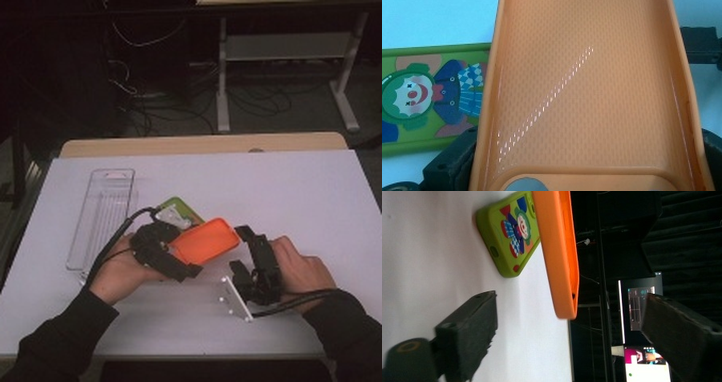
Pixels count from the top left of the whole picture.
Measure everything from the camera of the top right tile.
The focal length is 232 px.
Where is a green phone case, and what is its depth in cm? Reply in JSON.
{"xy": [402, 110], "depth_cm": 15.0}
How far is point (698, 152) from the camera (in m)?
0.070
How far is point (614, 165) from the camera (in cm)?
7.4
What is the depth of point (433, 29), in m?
0.185
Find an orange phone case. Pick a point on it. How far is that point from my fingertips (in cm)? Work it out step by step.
Where the fingertips would meet: at (583, 137), depth ≈ 11.4 cm
Orange phone case: at (589, 90), depth ≈ 8.3 cm
Forward = object depth - fingertip depth = 8.3 - 11.4 = -3.1 cm
Right of the fingertips ≈ -0.1 cm
Down from the fingertips ≈ -1.9 cm
Total distance = sqrt(forward^2 + right^2 + down^2) = sqrt((-3.1)^2 + (-0.1)^2 + (-1.9)^2) = 3.6 cm
